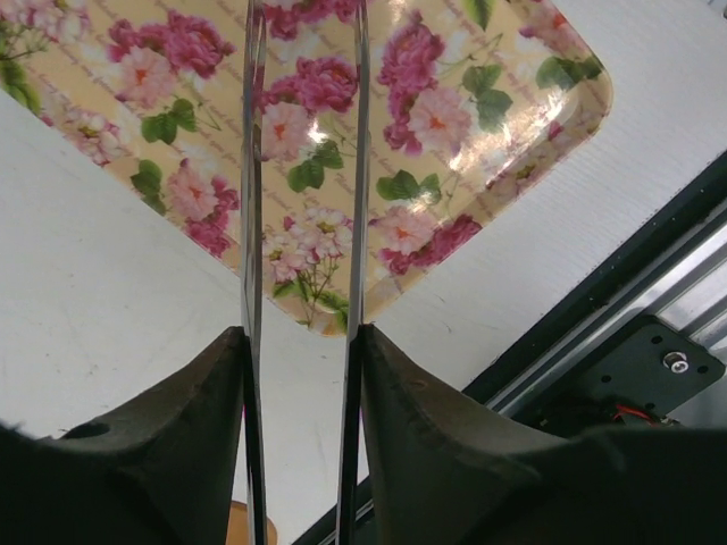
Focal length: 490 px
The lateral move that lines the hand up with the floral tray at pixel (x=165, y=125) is 7.9 centimetres left.
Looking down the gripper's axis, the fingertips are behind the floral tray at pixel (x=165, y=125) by 16.2 centimetres.
